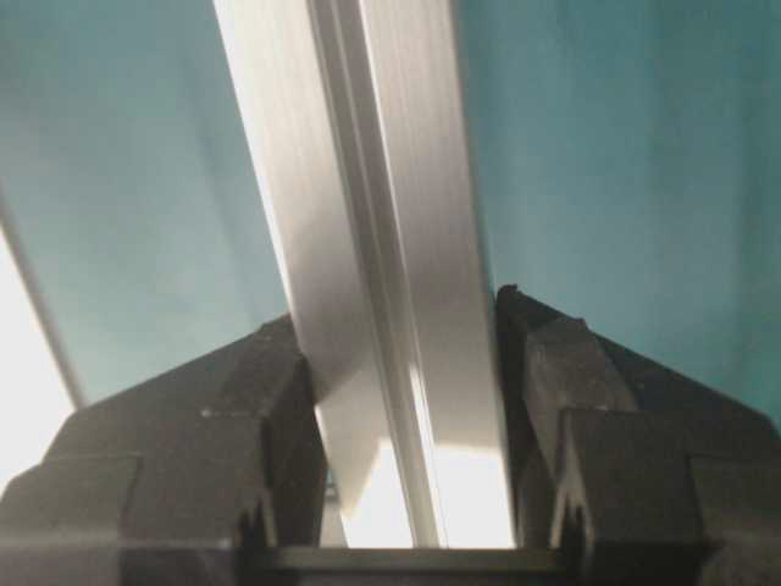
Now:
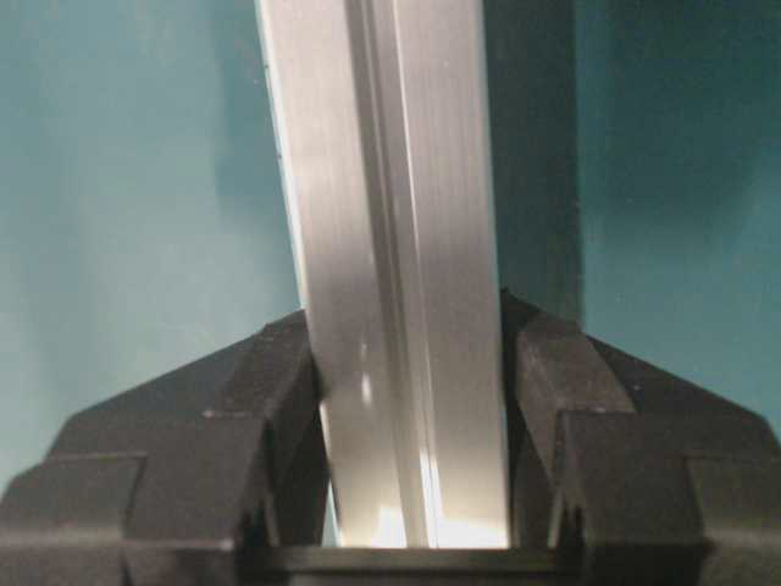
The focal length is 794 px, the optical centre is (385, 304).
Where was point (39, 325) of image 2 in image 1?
hidden
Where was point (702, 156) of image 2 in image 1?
out of view
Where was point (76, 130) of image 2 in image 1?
out of view
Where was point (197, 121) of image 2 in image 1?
out of view
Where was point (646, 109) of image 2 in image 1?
out of view
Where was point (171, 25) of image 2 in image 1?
out of view
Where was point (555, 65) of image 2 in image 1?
out of view
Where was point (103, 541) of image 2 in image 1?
on the gripper
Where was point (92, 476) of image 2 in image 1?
on the gripper
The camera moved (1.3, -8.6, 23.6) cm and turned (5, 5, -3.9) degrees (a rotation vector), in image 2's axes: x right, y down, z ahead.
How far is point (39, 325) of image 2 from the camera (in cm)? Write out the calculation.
In image 1: hidden, so can't triangulate
Estimated depth ≈ 19.3 cm
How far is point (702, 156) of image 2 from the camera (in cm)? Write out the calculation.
In image 1: out of view, so can't triangulate
Estimated depth ≈ 17.3 cm
